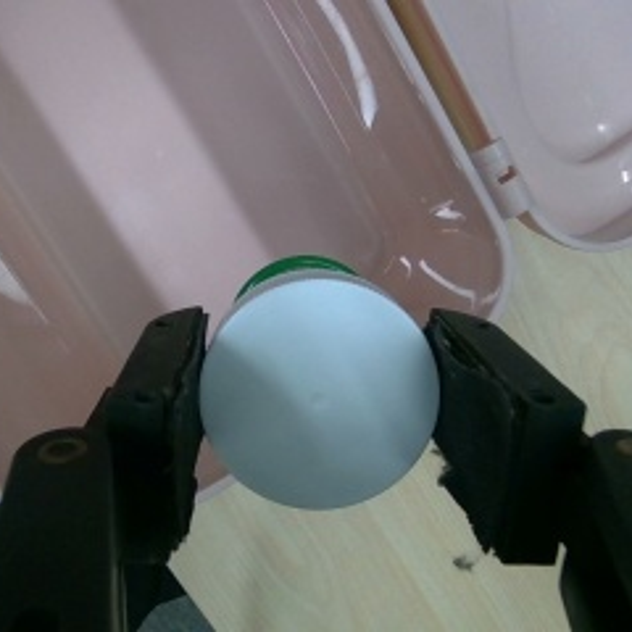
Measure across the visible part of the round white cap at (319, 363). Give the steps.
Real span ≈ 3.7 cm
Endpoints: (319, 272), (319, 506)
Apparent span = 506 - 272 = 234 px
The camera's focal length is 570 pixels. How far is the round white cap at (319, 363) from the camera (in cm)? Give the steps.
Distance from the camera = focal length · real span / apparent span = 570 · 3.7 / 234 = 9.0 cm
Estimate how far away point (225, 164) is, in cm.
26.7
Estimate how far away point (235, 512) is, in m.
0.299
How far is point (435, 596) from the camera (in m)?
0.308
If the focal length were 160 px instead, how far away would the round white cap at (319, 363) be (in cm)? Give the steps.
Distance from the camera = focal length · real span / apparent span = 160 · 3.7 / 234 = 2.5 cm
